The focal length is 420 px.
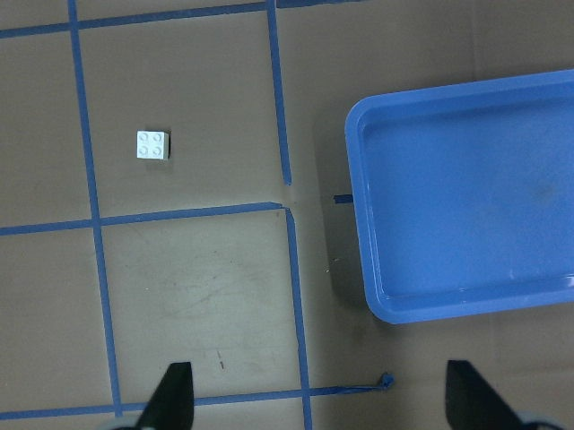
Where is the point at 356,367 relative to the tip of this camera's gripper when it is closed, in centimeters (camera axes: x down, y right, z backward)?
(13.3, 7.2, -36.2)

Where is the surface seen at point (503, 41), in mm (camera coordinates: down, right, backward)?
(-209, 256, -495)

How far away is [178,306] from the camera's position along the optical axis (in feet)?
1.716

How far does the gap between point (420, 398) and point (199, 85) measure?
18.74 inches

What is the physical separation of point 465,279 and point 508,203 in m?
0.107

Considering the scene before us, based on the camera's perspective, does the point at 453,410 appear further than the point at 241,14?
No

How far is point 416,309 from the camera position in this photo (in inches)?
19.21

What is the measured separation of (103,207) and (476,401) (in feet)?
1.618

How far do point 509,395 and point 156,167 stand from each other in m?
0.525

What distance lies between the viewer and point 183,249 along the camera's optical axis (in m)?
0.519

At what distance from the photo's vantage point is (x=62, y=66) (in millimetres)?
508

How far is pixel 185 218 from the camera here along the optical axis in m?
0.517

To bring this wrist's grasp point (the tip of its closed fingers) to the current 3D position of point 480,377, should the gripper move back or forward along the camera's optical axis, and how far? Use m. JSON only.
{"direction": "back", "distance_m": 0.030}

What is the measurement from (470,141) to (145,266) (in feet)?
1.399

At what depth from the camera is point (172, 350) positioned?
52.6 cm

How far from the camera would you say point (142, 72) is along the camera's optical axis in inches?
19.97

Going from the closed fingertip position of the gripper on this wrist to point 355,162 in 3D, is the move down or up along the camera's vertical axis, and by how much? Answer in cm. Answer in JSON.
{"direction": "up", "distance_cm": 12.0}

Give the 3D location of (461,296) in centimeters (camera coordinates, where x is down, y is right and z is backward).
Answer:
(9.6, 20.7, -50.0)

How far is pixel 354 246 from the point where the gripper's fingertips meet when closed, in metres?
0.361

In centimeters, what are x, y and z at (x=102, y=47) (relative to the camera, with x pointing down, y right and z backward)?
(-20.6, -22.7, -50.6)

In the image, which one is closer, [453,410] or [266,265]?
[453,410]

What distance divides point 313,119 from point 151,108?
19.9 centimetres

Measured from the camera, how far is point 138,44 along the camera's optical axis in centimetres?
50.5

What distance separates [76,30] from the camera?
0.505 meters
